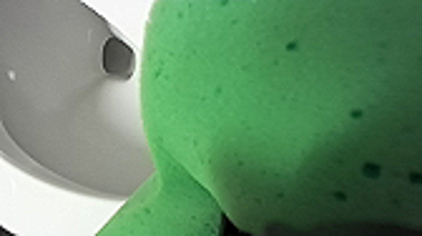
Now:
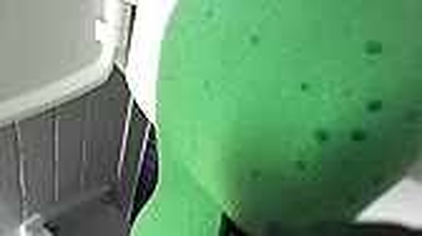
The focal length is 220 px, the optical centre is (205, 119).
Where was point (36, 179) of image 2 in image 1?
out of view
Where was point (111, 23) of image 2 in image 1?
out of view
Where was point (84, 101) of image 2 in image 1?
out of view
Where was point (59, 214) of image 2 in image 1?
out of view
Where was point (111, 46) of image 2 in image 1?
out of view
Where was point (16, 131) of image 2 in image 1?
out of view
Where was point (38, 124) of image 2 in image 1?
out of view
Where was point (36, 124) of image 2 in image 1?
out of view
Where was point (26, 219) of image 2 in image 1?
out of view
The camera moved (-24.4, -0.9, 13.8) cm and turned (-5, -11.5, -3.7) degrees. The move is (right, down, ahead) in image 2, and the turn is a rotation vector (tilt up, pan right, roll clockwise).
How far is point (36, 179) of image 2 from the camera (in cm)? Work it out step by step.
Same point in image 1: out of view, so can't triangulate
Estimated depth ≈ 56.1 cm
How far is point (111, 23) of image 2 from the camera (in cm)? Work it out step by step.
Same point in image 1: out of view, so can't triangulate
Estimated depth ≈ 19.5 cm
